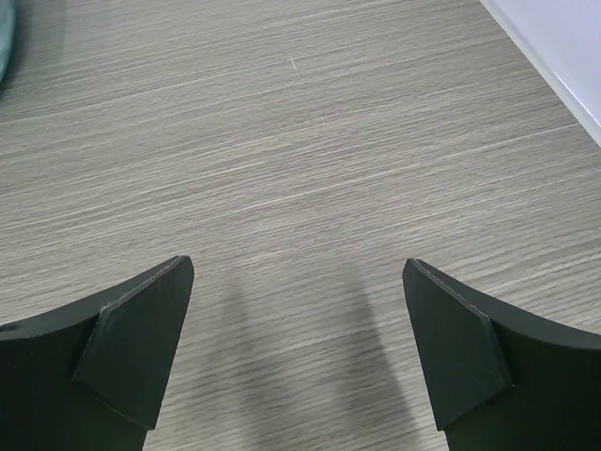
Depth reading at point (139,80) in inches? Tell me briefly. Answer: It's about 12.1 inches away.
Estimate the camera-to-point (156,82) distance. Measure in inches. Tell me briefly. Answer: I'd estimate 12.0 inches.
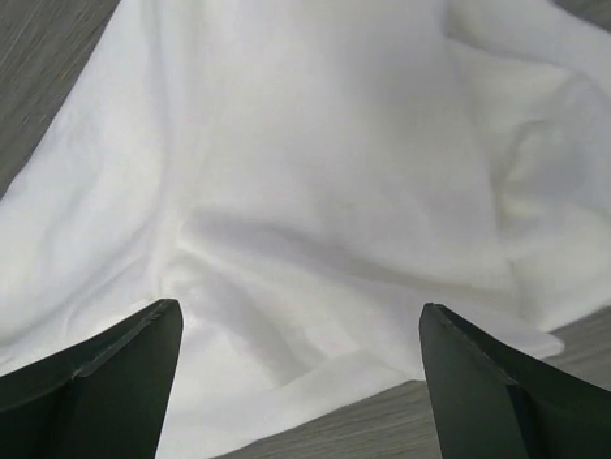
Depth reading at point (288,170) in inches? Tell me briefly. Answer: It's about 9.6 inches away.
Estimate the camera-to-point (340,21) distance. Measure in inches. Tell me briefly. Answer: I'd estimate 8.4 inches.
